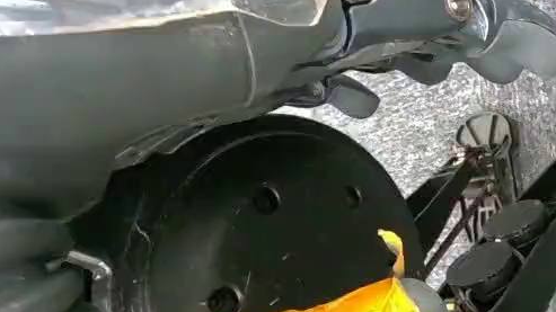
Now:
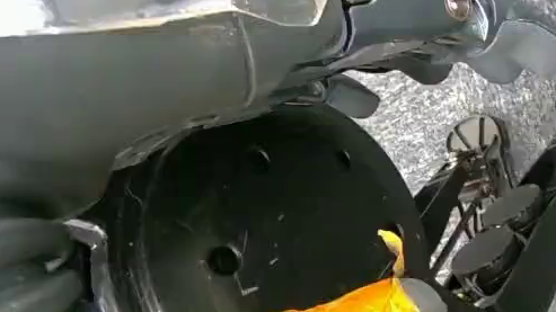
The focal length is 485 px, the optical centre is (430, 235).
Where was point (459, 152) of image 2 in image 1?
[468, 148]
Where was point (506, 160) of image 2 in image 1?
[514, 161]
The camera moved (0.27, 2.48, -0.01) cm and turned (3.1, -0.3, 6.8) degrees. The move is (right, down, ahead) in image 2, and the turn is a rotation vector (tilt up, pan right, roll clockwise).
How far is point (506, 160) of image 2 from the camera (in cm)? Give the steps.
In image 1: (514, 161)
Lens distortion: small
Without the rotation = (514, 161) rotated by (-3.1, 0.3, -6.8) degrees = (508, 178)
Parallax in y = 178 − 160 = 18 px
Pixels from centre = 178 − 235 = -57 px
Depth = (focal length × move down − pixels from centre × move ahead) ÷ parallax = (485 × 2.48 − (-57) × (-0.01)) ÷ 18 = (1202.8 − 0.57) ÷ 18 = 1202.23 ÷ 18 = 66.8 cm
